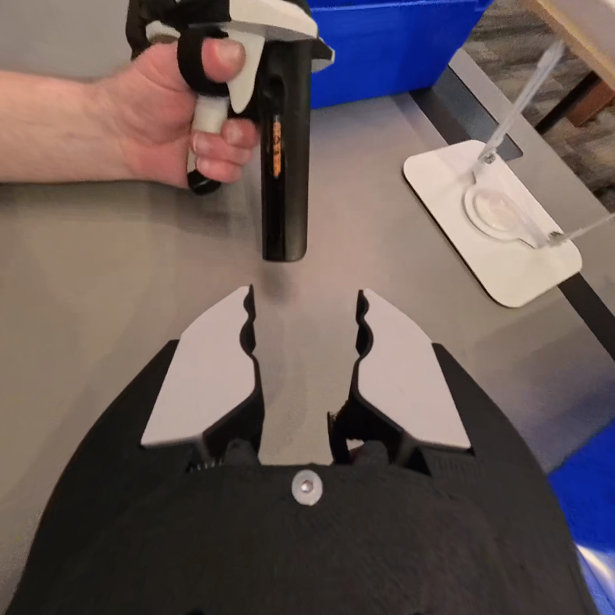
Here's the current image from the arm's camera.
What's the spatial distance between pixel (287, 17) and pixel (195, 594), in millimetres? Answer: 249 mm
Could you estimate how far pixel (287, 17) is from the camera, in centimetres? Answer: 15.7 cm
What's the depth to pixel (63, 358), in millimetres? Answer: 202 mm
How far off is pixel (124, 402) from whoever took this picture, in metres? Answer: 0.069 m
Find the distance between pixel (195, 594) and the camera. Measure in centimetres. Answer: 3.8 cm
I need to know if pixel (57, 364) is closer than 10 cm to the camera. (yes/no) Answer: No
